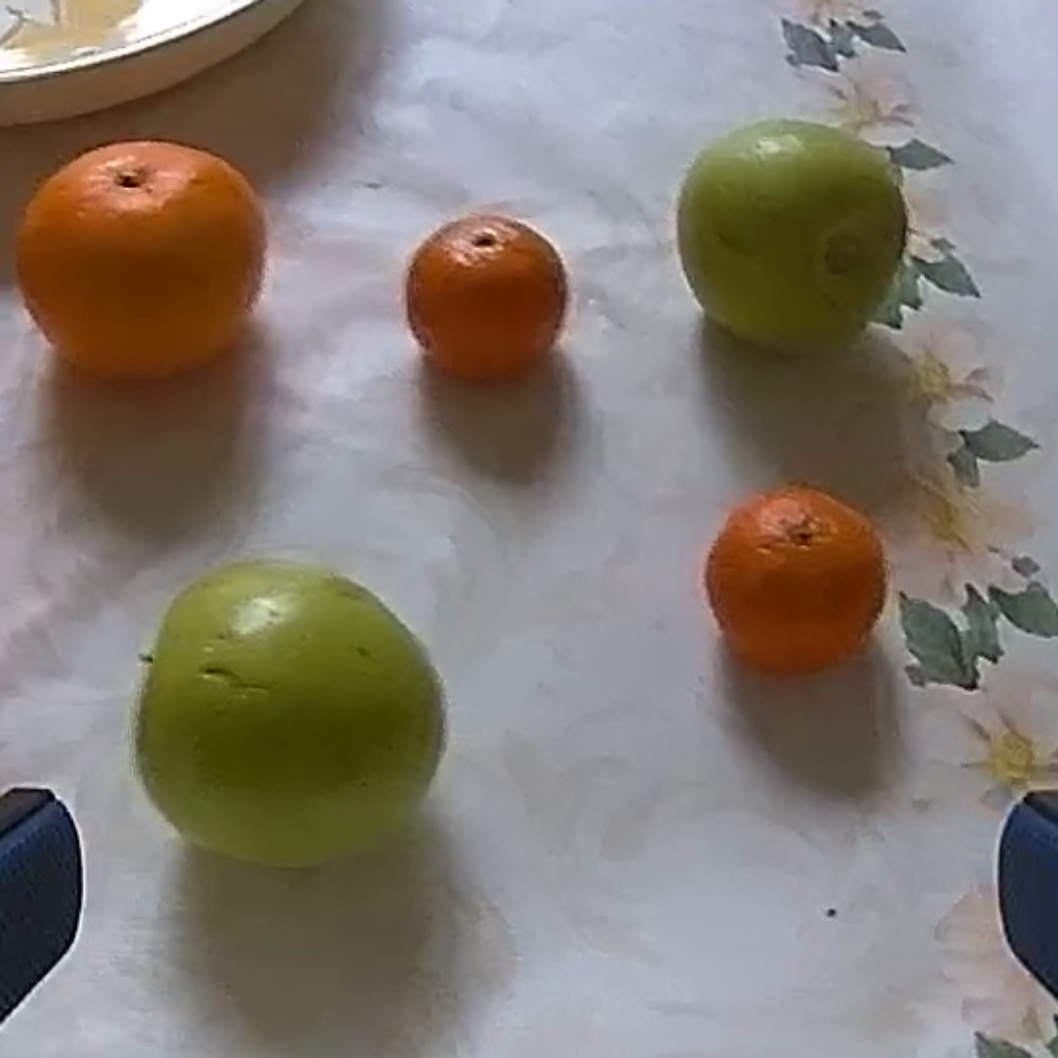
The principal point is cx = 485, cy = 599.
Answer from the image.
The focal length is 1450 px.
What is the position of the green apple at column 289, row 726 expressed in the camera frame? Axes: x right, y up, z backward. Answer in centimetres. (-3.8, -4.2, -22.6)
